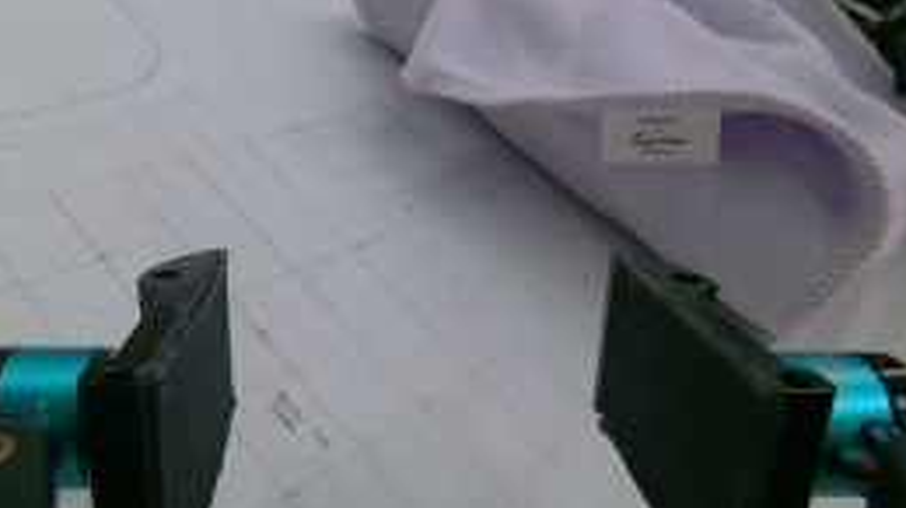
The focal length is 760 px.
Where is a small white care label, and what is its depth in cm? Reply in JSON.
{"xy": [648, 138], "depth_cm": 21.5}
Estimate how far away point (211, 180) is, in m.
0.205
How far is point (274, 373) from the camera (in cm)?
16.6
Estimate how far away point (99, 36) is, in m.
0.240
